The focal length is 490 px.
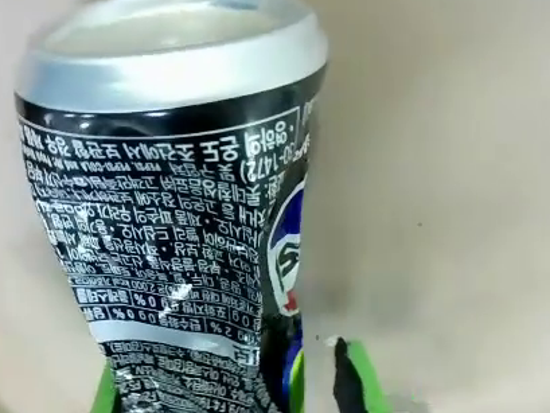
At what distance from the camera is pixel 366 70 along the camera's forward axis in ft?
0.341

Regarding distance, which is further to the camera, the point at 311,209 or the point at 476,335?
the point at 476,335

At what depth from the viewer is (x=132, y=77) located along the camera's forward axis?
0.202 ft

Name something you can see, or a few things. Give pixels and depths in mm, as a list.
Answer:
- blue-and-white emblem (285, 249): 85 mm
- black can (178, 236): 75 mm

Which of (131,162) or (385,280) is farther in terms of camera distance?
(385,280)

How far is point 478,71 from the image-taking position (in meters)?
0.106

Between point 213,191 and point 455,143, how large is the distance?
71 mm

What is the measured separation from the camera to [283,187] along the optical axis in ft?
0.252

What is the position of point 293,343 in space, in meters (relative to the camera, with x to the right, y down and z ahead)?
(0.004, 0.029, 0.103)

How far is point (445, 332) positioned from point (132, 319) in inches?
4.56

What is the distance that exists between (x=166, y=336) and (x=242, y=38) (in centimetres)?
5.5

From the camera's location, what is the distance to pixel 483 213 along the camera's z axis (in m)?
0.130

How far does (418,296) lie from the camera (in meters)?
0.147

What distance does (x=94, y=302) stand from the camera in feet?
0.272

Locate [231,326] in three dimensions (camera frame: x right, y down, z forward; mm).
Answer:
(-8, 22, 86)

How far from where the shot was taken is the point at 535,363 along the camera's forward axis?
17.9 cm

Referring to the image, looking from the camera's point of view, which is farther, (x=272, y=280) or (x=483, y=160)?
(x=483, y=160)

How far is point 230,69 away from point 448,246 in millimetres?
96
